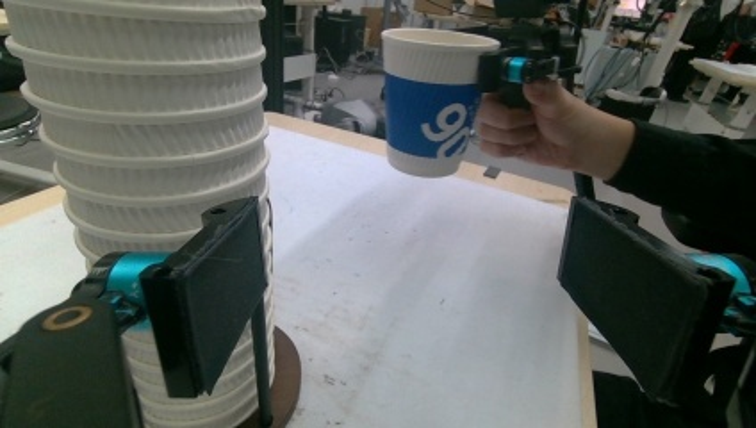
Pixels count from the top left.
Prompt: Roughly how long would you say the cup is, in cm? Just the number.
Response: 11

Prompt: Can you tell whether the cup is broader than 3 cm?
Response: Yep.

